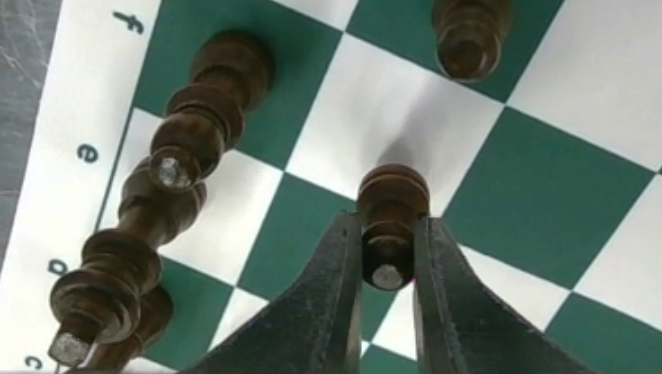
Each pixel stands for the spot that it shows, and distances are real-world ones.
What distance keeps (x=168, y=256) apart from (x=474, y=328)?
0.399 ft

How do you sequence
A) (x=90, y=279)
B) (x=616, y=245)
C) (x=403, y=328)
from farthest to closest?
(x=403, y=328) > (x=616, y=245) > (x=90, y=279)

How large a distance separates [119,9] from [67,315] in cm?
6.4

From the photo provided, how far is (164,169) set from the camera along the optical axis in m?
0.135

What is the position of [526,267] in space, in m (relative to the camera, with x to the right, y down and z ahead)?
(0.047, 0.019, 0.182)

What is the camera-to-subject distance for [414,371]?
204mm

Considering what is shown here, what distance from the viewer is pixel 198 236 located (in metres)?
0.193

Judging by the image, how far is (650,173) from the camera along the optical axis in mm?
163

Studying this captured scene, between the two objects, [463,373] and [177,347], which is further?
[177,347]

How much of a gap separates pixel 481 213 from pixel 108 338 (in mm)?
83

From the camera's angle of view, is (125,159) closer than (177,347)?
Yes

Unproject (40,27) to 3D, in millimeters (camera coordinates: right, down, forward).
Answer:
(-62, -35, 172)

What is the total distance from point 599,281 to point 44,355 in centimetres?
15.1

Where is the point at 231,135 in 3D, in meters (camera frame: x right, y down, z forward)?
(-0.018, -0.010, 0.144)

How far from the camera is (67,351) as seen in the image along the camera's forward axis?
0.142 meters

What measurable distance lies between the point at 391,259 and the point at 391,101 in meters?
0.037

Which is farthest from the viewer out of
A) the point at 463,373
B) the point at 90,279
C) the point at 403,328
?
the point at 403,328

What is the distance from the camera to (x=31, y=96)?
18.1 centimetres

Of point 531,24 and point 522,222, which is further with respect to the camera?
point 522,222

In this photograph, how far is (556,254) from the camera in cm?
17.8

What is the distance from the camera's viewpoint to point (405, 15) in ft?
0.506

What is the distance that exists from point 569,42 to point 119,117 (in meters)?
0.100

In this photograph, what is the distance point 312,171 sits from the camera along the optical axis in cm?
17.7
